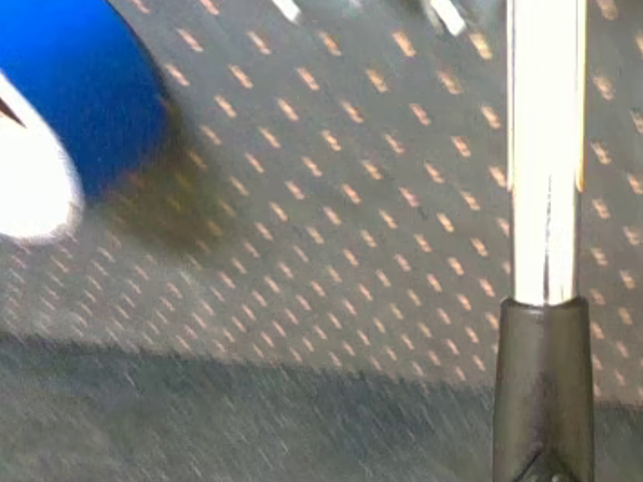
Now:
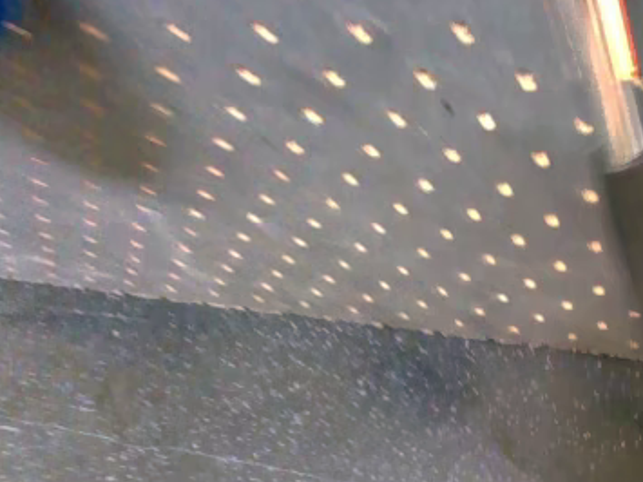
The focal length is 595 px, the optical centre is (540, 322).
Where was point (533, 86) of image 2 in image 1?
[476, 205]
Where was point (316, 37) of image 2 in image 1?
[344, 171]
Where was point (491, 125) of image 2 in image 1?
[449, 226]
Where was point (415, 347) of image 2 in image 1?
[383, 389]
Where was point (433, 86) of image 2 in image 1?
[414, 201]
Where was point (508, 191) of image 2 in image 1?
[459, 269]
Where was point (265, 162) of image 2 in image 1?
[290, 242]
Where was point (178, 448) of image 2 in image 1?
[180, 470]
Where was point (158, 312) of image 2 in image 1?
[169, 364]
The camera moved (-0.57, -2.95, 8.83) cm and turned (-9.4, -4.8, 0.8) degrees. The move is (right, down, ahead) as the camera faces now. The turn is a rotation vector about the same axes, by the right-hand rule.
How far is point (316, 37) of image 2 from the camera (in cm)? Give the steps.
In image 1: (344, 171)
Lens distortion: small
With the camera's turn undone = (344, 171) rotated by (9.4, 4.8, -0.8) degrees = (386, 69)
Parallax in x = 386 − 316 = 70 px
Pixels from centre = 386 − 540 = -154 px
Depth = (focal length × move right − pixels from centre × move ahead) / parallax = (595 × (-0.57) − (-154) × 8.83) / 70 = (-339.15 − (-1359.82)) / 70 = 1020.67 / 70 = 14.6 cm
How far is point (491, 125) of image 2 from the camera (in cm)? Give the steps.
In image 1: (449, 226)
Lens distortion: small
With the camera's turn undone = (449, 226) rotated by (9.4, 4.8, -0.8) degrees = (495, 125)
Parallax in x = 495 − 491 = 4 px, too small to triangulate
Estimated depth ≈ 15.6 cm
